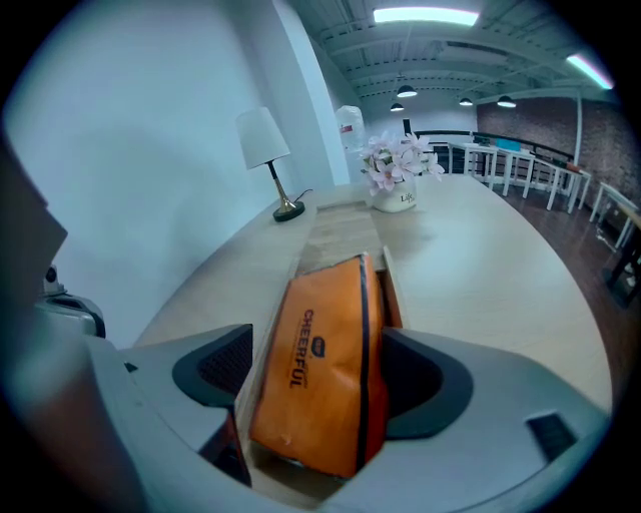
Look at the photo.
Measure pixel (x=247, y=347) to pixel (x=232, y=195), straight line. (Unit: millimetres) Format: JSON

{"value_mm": 706}

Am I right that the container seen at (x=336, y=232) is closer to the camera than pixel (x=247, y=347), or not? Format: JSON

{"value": false}

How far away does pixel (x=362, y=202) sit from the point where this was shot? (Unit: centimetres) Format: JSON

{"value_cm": 30.4}

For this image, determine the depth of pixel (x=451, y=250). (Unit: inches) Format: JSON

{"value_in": 8.9}

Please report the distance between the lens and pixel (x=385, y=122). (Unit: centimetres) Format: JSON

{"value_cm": 345.4}

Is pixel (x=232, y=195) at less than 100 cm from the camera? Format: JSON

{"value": true}

